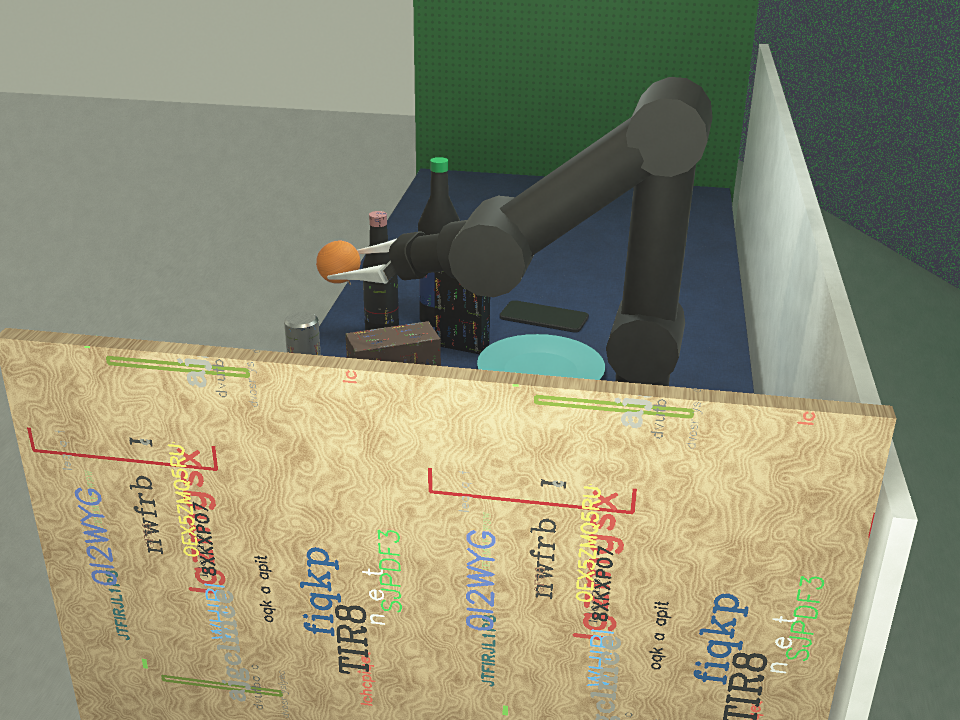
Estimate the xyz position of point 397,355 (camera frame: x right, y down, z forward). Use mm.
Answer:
(-133, -7, 1767)

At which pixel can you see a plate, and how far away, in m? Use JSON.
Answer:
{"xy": [543, 357], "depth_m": 1.876}

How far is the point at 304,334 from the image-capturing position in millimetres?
1693

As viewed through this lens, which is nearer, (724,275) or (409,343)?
(409,343)

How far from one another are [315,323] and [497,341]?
35.0 cm

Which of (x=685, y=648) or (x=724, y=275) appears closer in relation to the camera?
(x=685, y=648)

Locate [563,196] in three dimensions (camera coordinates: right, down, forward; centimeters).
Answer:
(10.6, -20.7, 138.6)

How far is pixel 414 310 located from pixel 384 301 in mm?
165

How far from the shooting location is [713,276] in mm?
2190

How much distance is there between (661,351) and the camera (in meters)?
1.496

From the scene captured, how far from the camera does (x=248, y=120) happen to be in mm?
6187

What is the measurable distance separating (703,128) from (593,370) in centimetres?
57.3

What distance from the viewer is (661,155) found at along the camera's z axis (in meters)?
1.369

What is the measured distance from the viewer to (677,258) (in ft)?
4.795

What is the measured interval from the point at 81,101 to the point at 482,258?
5.791 metres

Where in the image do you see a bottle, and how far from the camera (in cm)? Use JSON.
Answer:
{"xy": [375, 293], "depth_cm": 187.2}

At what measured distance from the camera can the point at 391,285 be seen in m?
1.874

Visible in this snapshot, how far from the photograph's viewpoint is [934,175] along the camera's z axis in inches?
170.64
